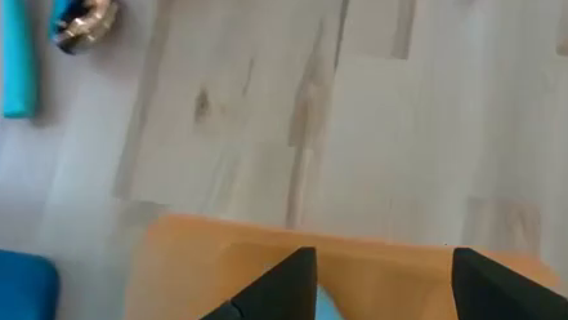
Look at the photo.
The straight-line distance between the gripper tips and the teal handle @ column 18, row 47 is 31.1cm.
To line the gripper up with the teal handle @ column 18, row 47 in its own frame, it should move 23.4cm to the left and 5.2cm up.
